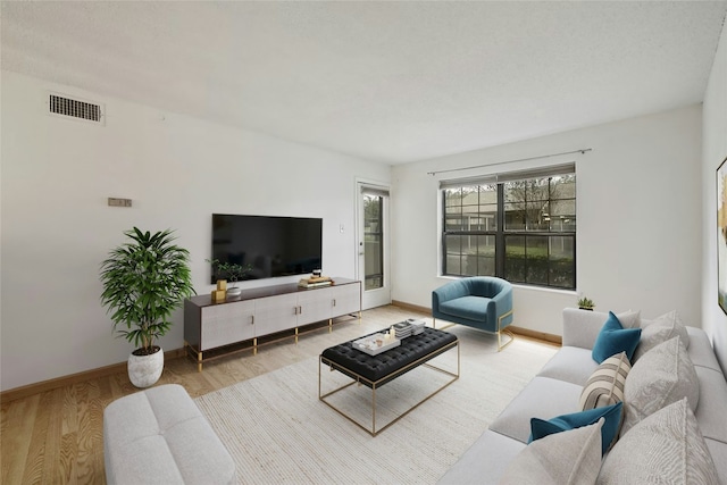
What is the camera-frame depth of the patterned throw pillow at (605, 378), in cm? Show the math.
Edge pixels: (624, 352), (580, 410)
Physical size parallel to the image plane ~ 33.0 cm
Size in pixels = sqrt((624 - 580)**2 + (410 - 352)**2) = 73 px
Focal length ~ 310 px
Depth = focal length * physical size / size in pixels = 310 * 33.0 / 73 = 140.1 cm
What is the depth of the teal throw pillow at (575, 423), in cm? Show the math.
Edge pixels: (528, 442), (620, 426)
Physical size parallel to the image plane ~ 34.6 cm
Size in pixels = sqrt((620 - 528)**2 + (442 - 426)**2) = 93 px
Depth = focal length * physical size / size in pixels = 310 * 34.6 / 93 = 115.3 cm
